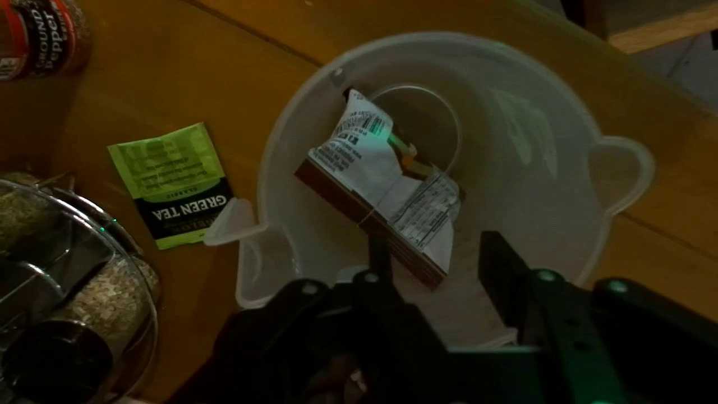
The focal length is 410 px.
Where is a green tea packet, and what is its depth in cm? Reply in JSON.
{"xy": [168, 166], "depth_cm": 26.9}
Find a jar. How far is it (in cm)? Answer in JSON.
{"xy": [46, 42], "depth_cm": 20.8}
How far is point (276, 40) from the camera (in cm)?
24.5
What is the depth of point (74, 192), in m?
0.272
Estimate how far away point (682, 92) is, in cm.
25.9
